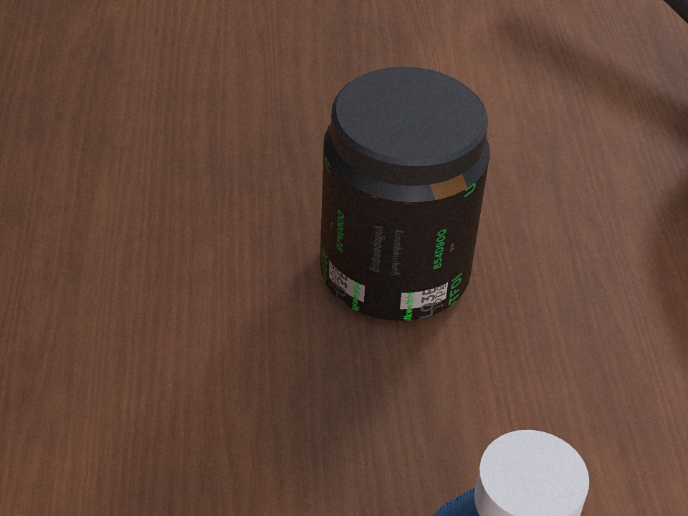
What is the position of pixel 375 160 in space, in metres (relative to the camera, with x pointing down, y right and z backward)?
(-0.042, 0.014, -0.510)

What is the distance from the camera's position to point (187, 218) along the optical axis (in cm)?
62.7

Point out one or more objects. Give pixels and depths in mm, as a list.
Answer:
- jar (402, 192): 518 mm

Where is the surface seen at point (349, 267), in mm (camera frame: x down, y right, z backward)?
(5, 3, -560)

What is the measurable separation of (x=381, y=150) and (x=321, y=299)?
0.107 metres

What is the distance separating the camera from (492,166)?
2.182 feet

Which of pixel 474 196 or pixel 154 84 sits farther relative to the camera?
pixel 154 84

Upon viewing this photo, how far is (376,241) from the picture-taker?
539 mm

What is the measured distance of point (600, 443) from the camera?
53.4 cm

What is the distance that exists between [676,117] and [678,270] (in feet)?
0.422

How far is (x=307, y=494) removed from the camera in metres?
0.510

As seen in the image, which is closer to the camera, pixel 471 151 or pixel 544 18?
pixel 471 151

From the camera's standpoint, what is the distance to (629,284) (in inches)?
23.81

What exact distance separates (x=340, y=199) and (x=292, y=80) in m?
0.196

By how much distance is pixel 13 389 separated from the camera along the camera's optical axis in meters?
0.544

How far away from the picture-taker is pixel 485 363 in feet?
1.852

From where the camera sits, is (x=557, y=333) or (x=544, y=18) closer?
(x=557, y=333)
